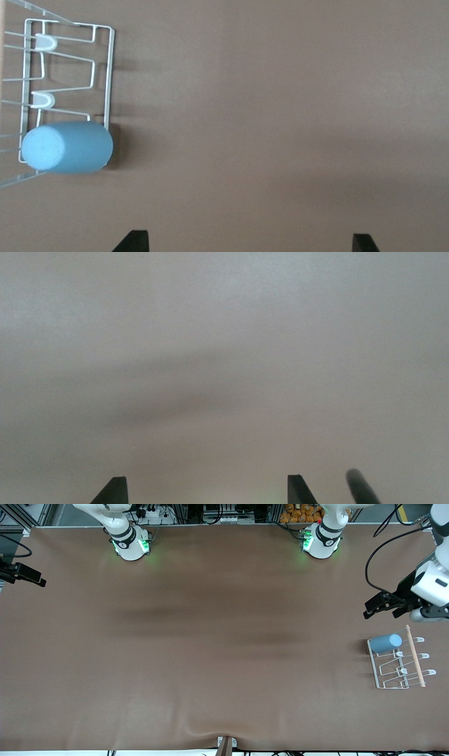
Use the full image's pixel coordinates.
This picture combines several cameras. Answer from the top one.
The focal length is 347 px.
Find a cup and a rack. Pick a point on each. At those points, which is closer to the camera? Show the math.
Cup: at (68, 147), depth ≈ 41.5 cm
Rack: at (102, 65), depth ≈ 55.3 cm
Depths: 41.5 < 55.3
Closer: cup
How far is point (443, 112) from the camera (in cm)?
60.4
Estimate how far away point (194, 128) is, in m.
0.571
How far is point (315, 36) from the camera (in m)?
0.578
